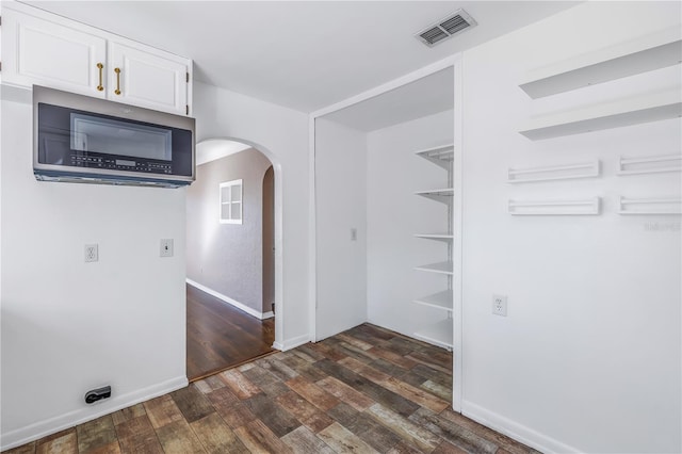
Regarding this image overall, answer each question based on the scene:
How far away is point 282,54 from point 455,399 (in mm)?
2655

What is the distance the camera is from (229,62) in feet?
7.41

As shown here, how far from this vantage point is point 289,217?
3.25 meters

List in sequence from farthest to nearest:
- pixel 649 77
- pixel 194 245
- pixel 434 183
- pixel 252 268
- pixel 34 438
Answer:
pixel 194 245, pixel 252 268, pixel 434 183, pixel 34 438, pixel 649 77

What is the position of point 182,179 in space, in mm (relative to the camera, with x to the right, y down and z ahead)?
(-999, -299, 1989)

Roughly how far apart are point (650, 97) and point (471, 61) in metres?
1.05

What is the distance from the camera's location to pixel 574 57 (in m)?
1.57

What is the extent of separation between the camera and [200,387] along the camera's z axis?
97.0 inches

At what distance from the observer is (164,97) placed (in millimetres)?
2080

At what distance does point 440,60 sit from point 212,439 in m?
2.89

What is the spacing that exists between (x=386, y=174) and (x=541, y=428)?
272 cm

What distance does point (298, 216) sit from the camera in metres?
3.33

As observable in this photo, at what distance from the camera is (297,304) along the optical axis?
131 inches

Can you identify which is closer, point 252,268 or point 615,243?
point 615,243

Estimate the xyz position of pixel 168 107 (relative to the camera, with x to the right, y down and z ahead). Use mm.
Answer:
(-1141, -795, 2090)

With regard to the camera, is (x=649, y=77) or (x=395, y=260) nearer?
(x=649, y=77)

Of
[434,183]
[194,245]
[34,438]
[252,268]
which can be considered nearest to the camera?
[34,438]

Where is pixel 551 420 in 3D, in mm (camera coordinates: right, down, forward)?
(1198, 1101, 1794)

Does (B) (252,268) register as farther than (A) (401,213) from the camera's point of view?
Yes

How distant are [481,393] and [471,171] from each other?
148 centimetres

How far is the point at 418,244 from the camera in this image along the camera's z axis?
3479 mm

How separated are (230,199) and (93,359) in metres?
3.32

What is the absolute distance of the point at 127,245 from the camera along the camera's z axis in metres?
2.18
